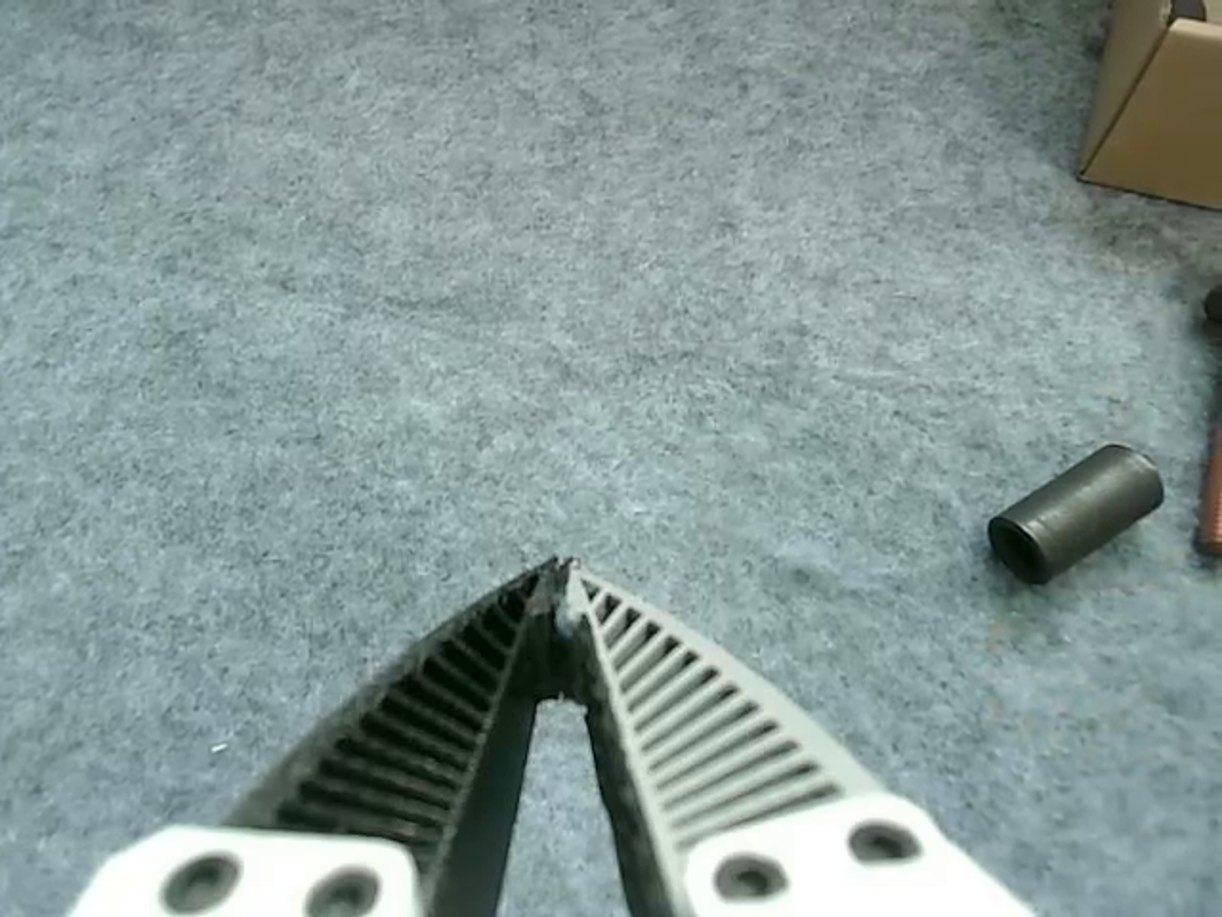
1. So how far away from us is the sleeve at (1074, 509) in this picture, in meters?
0.189 meters.
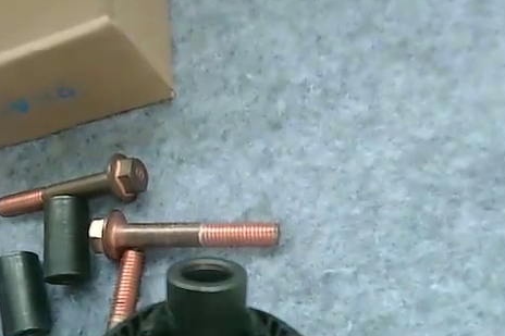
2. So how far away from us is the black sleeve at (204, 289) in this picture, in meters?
0.102 meters.
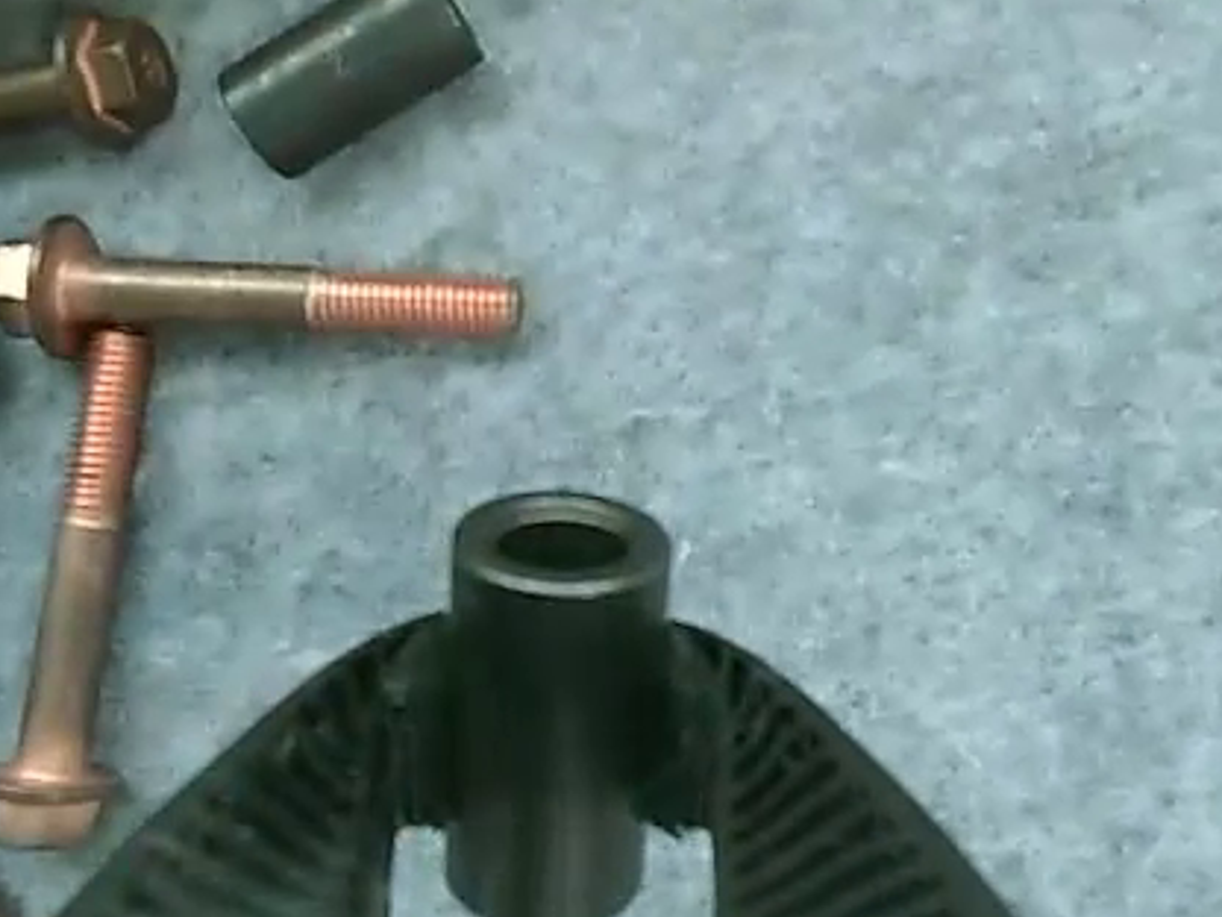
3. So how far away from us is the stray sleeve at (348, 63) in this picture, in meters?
0.183 meters.
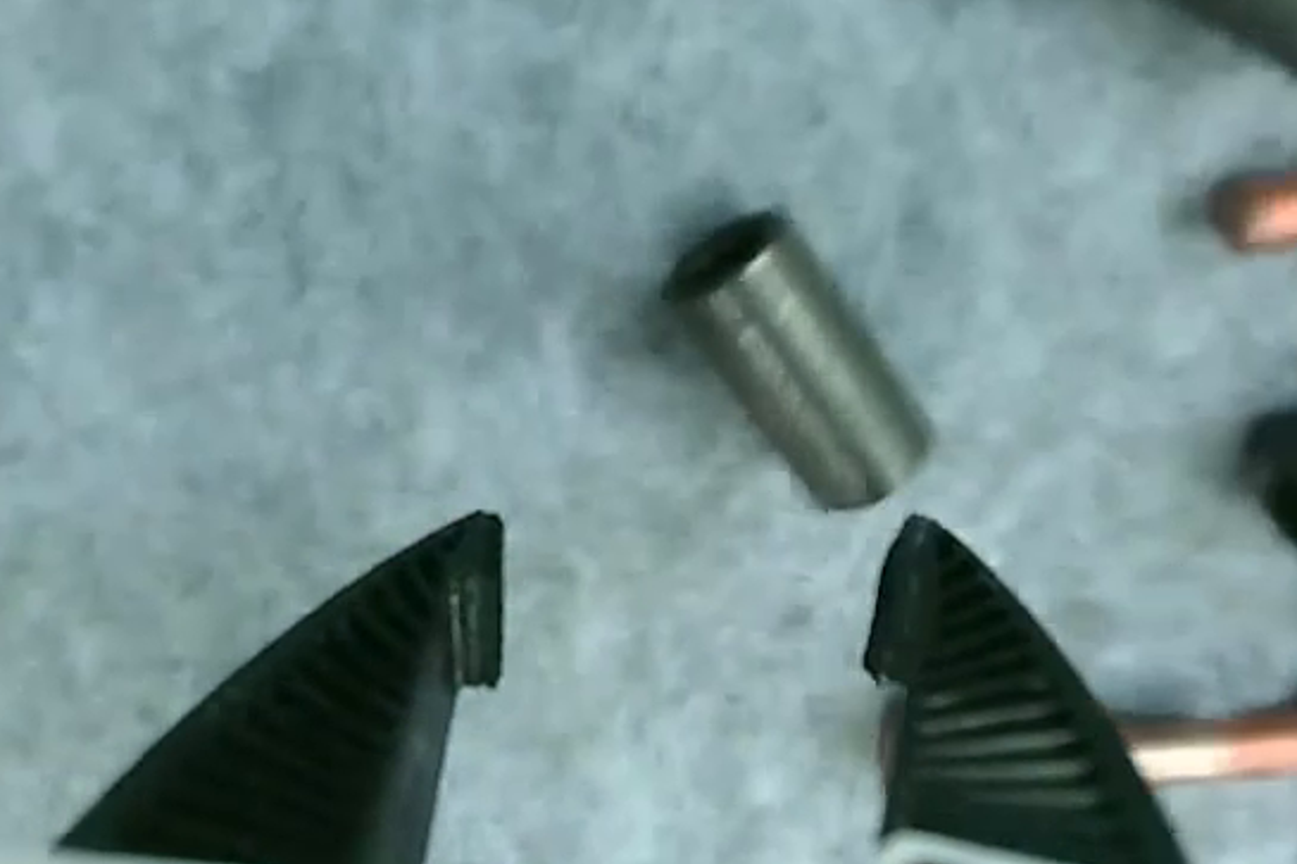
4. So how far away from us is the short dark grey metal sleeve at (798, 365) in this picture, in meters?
0.122 meters.
